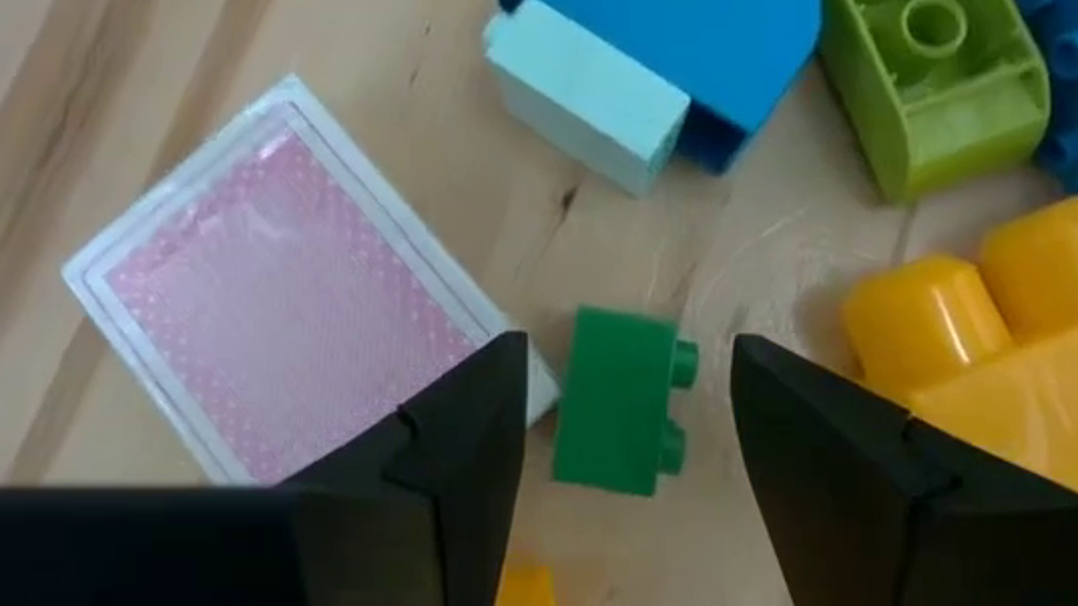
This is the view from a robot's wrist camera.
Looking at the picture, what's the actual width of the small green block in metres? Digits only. 0.019
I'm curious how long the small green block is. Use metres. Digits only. 0.032
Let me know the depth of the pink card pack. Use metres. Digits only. 0.133
